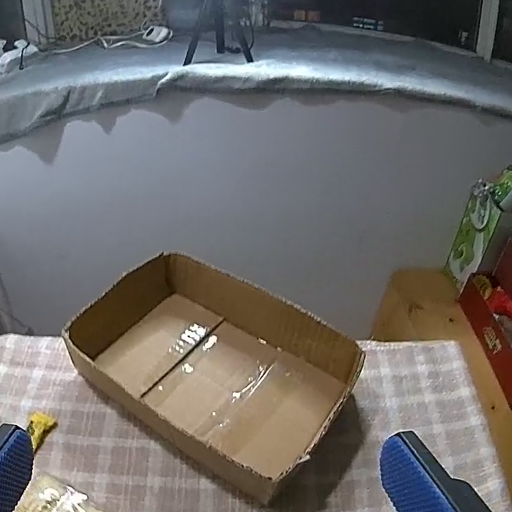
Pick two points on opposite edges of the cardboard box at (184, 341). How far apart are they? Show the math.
Real size ≈ 26.7 cm
Endpoints: (108, 291), (323, 433)
Apparent size = sqrt((323 - 108)^2 + (433 - 291)^2) = 258 px
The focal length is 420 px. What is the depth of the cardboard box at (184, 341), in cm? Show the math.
Depth = focal length * real size / apparent size = 420 * 26.7 / 258 = 43.5 cm
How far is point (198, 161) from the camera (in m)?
0.749
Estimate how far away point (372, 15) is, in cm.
111.1
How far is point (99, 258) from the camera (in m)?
0.908
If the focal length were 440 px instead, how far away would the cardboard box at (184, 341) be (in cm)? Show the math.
Depth = focal length * real size / apparent size = 440 * 26.7 / 258 = 45.5 cm
